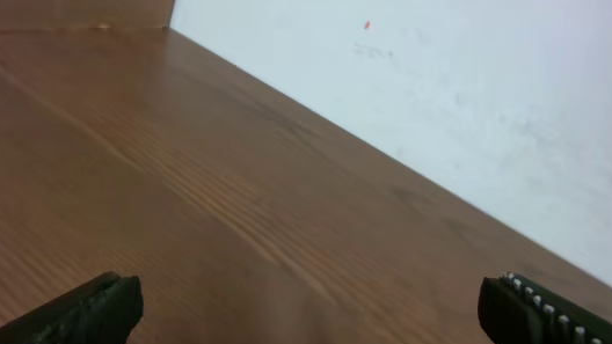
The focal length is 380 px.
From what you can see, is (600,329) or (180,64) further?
(180,64)

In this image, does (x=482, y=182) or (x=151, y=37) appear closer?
(x=482, y=182)

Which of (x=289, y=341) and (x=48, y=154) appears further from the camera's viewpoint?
(x=48, y=154)

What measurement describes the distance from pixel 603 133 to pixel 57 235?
2.086ft

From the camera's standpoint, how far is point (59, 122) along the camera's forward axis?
38.0cm

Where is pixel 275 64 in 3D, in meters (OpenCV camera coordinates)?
(-0.053, -0.188, 0.653)

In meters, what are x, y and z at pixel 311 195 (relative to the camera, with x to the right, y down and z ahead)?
(0.007, 0.027, 0.447)

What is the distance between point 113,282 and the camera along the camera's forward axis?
8.6 centimetres

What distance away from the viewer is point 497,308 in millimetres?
91

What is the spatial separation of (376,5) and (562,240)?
1.501 feet

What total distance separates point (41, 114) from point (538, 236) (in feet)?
2.222

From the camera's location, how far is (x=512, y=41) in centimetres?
50.4

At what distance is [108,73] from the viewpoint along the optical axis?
491 millimetres

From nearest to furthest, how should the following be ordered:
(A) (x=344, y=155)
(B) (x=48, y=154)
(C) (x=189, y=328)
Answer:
(C) (x=189, y=328)
(B) (x=48, y=154)
(A) (x=344, y=155)

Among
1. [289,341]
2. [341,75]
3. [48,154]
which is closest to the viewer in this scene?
[289,341]

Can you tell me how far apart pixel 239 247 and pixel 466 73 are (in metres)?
0.414

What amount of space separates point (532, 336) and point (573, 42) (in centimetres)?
54.4

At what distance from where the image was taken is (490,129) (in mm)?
552

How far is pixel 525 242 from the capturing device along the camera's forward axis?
22.33 inches

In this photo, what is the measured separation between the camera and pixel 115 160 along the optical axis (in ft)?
1.201

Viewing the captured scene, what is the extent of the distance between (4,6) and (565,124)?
74.6cm

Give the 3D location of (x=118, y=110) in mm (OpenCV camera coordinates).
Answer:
(-216, -71, 436)

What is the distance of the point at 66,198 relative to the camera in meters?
0.309
